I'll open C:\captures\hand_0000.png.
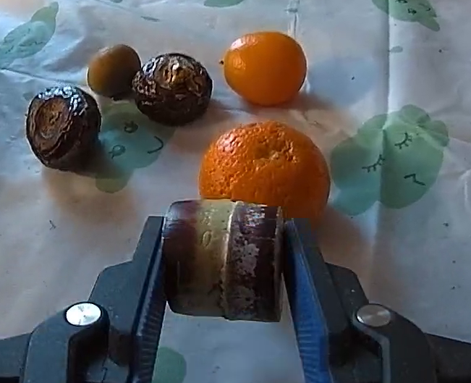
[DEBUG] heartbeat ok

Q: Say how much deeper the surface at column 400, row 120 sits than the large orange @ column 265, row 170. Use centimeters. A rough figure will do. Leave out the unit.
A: 5
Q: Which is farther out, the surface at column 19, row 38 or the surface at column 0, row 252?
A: surface at column 19, row 38
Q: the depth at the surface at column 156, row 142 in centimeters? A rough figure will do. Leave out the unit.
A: 20
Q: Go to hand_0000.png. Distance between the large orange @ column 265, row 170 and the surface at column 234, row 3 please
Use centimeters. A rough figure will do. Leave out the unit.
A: 18
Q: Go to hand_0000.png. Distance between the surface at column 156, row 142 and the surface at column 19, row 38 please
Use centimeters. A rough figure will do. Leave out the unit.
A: 15
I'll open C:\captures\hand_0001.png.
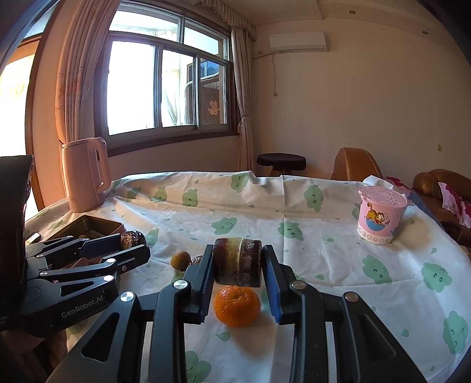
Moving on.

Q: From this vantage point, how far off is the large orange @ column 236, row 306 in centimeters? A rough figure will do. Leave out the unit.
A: 14
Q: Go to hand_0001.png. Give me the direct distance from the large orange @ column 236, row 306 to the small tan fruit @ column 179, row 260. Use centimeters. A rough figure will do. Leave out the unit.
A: 11
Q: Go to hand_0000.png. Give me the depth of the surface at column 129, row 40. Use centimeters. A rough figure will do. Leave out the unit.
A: 25
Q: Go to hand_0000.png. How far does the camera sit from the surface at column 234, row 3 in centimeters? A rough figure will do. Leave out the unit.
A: 27
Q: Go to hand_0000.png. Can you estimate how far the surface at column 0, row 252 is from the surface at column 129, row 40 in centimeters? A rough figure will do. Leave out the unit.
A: 15
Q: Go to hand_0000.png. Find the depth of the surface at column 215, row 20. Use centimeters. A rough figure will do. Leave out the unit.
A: 26
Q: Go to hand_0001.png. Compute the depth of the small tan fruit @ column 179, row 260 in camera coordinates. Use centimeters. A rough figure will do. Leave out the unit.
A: 23
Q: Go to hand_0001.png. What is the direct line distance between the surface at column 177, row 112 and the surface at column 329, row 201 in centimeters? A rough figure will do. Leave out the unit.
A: 173
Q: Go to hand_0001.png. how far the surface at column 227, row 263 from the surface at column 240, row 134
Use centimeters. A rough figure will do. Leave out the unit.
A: 239
